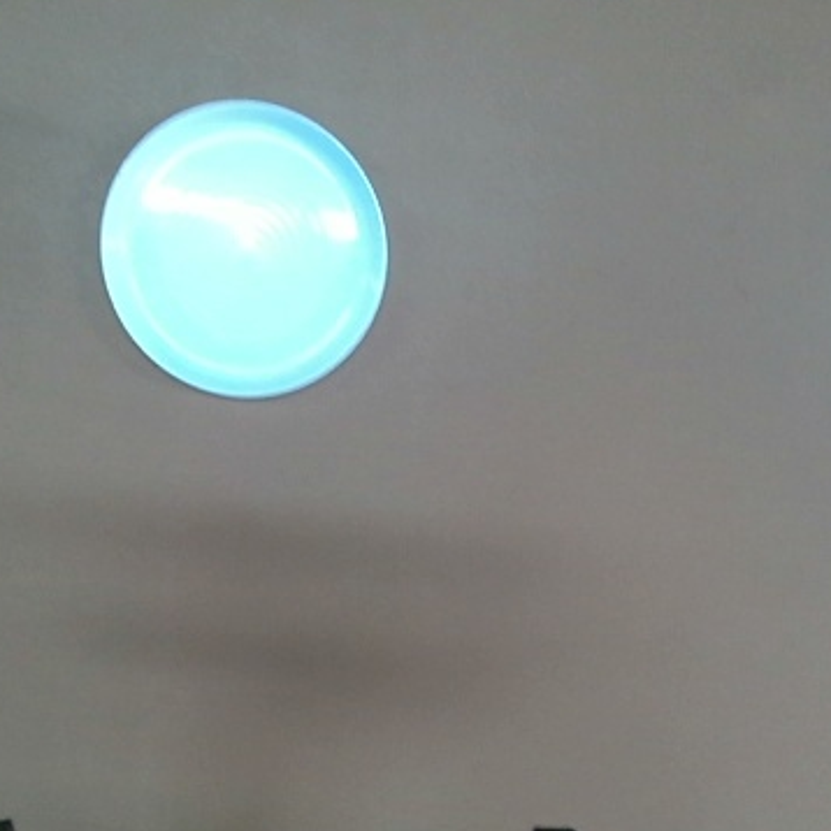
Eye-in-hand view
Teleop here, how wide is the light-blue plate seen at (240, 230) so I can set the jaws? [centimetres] About 18.6 cm across.
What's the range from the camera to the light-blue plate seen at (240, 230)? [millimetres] Estimated at 592 mm.
